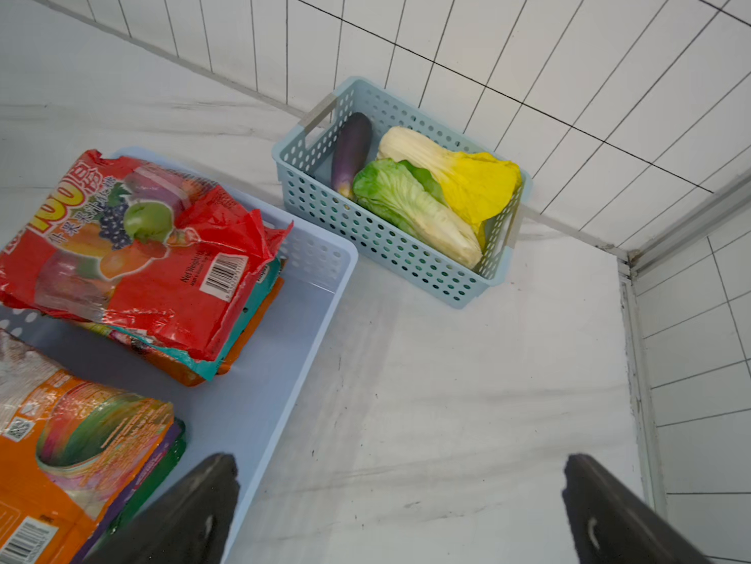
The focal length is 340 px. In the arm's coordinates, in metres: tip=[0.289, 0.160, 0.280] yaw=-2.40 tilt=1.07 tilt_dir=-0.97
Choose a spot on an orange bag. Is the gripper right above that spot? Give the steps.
Orange bag: pixel (7, 448)
Spot straight below the gripper: (325, 507)
Gap right in the image ≈ -0.204 m
Gap up in the image ≈ 0.021 m
Image right, in the arm's axes = (cos(yaw), sin(yaw)) = (cos(-2.40), sin(-2.40)) = (-0.737, -0.675)
Image up, in the arm's axes = (-sin(yaw), cos(yaw)) = (0.675, -0.737)
Move = gap right × image right + gap up × image up = -0.204 × (-0.737, -0.675) + 0.021 × (0.675, -0.737) = (0.165, 0.122) m
New position = tip + move = (0.289, 0.160) + (0.165, 0.122) = (0.454, 0.282) m
Length of the move = √(0.165² + 0.122²) = 0.205 m
Lined up (within 0.02 m)? 0.205 ≥ 0.02, so no
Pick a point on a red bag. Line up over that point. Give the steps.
Red bag: pixel (138, 258)
Spot straight below the gripper: (325, 507)
Gap right in the image ≈ -0.162 m
Gap up in the image ≈ 0.133 m
Image right, in the arm's axes = (cos(yaw), sin(yaw)) = (cos(-2.40), sin(-2.40)) = (-0.737, -0.675)
Image up, in the arm's axes = (-sin(yaw), cos(yaw)) = (0.675, -0.737)
Move = gap right × image right + gap up × image up = -0.162 × (-0.737, -0.675) + 0.133 × (0.675, -0.737) = (0.209, 0.011) m
New position = tip + move = (0.289, 0.160) + (0.209, 0.011) = (0.498, 0.171) m
Length of the move = √(0.209² + 0.011²) = 0.209 m
Lined up before the move (within 0.02 m)? 0.209 ≥ 0.02, so no
